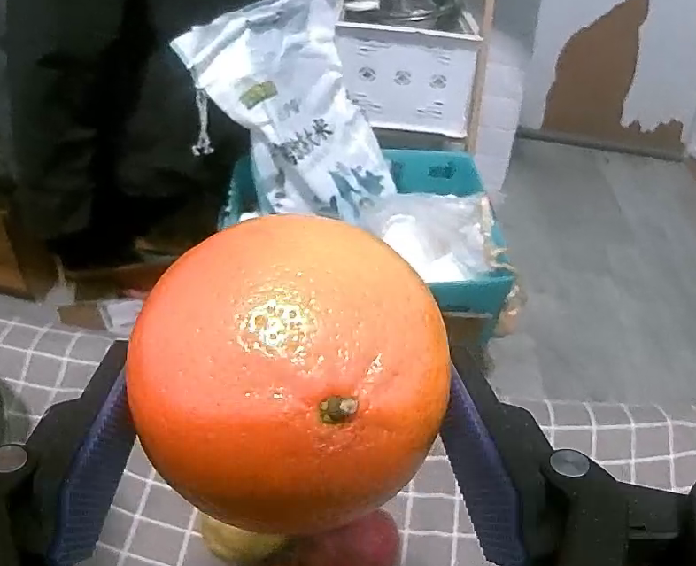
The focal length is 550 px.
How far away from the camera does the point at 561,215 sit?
1389 millimetres

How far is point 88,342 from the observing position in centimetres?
47.6

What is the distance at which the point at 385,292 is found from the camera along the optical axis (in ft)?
0.32

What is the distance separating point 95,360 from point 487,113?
0.99 metres

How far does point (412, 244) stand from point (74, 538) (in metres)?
0.61

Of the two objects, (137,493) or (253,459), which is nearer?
(253,459)

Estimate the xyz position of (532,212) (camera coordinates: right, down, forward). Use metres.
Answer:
(0.493, -0.177, 1.388)

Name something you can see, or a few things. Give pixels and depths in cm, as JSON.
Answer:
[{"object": "apple", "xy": [352, 556], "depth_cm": 32.4}, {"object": "yellow fruit", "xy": [237, 543], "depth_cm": 32.6}, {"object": "orange", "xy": [288, 370], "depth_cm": 8.6}, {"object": "grey checked cloth", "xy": [596, 441], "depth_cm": 43.9}]

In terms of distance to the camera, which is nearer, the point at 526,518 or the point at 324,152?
the point at 526,518

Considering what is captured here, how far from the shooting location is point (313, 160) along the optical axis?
0.64 meters

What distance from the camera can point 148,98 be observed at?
680 mm

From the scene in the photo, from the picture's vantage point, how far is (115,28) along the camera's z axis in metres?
0.55

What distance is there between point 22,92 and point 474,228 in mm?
571

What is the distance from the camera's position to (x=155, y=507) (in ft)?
1.25

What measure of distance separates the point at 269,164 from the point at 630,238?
43.50 inches

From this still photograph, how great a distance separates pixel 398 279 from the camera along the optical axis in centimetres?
10.0

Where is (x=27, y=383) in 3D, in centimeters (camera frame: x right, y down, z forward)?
(-29.5, 10.3, 44.3)

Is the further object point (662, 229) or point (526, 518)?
point (662, 229)
